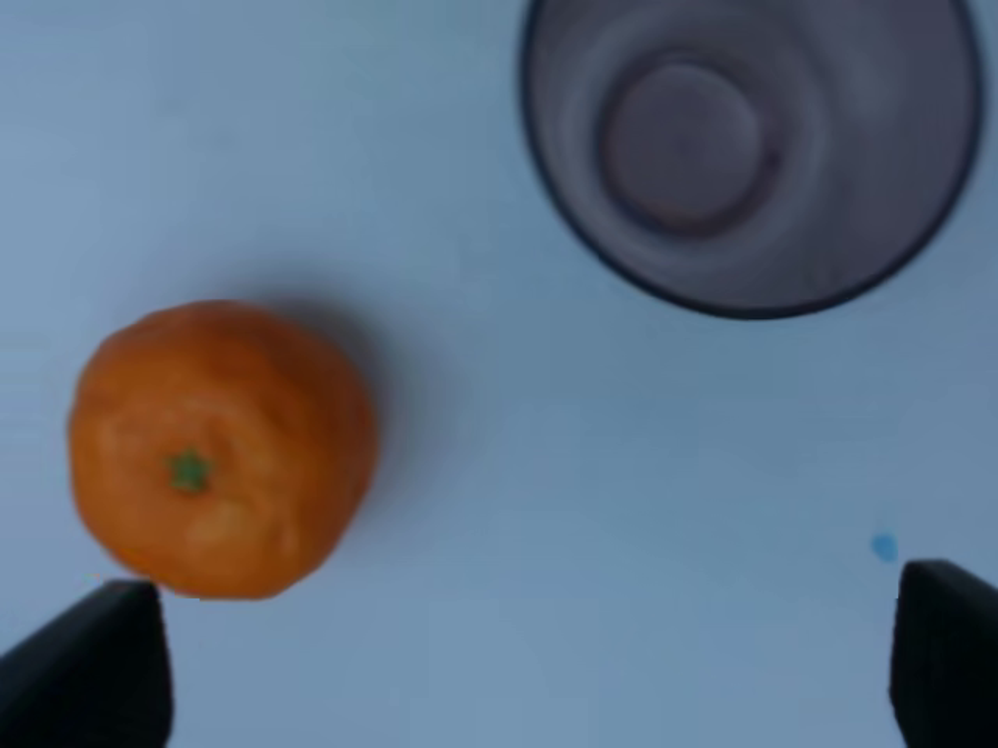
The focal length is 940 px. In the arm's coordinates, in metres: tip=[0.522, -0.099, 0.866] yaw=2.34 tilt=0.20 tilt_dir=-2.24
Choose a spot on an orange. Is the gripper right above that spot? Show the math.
Orange: pixel (220, 449)
Spot straight below the gripper: (526, 397)
Error right in the image ≈ -0.069 m
Error up in the image ≈ -0.002 m
Image right, in the arm's axes = (cos(yaw), sin(yaw)) = (cos(2.34), sin(2.34)) = (-0.696, 0.718)
Image up, in the arm's axes = (-sin(yaw), cos(yaw)) = (-0.718, -0.696)
Move = error right · image right + error up · image up = -0.069 · (-0.696, 0.718) + (-0.002) · (-0.718, -0.696) = (0.049, -0.048) m
New position = tip + move = (0.522, -0.099) + (0.049, -0.048) = (0.571, -0.147) m
Distance to move = √(0.049² + (-0.048)²) = 0.069 m
Lined up (within 0.02 m)? 0.069 ≥ 0.02, so no
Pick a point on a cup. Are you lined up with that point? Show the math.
Cup: pixel (757, 148)
Spot straight below the gripper: (526, 397)
Error right in the image ≈ 0.058 m
Error up in the image ≈ 0.065 m
Image right, in the arm's axes = (cos(yaw), sin(yaw)) = (cos(2.34), sin(2.34)) = (-0.696, 0.718)
Image up, in the arm's axes = (-sin(yaw), cos(yaw)) = (-0.718, -0.696)
Move = error right · image right + error up · image up = 0.058 · (-0.696, 0.718) + 0.065 · (-0.718, -0.696) = (-0.087, -0.004) m
New position = tip + move = (0.522, -0.099) + (-0.087, -0.004) = (0.435, -0.103) m
Distance to move = √((-0.087)² + (-0.004)²) = 0.087 m
Lined up (within 0.02 m)? 0.087 ≥ 0.02, so no
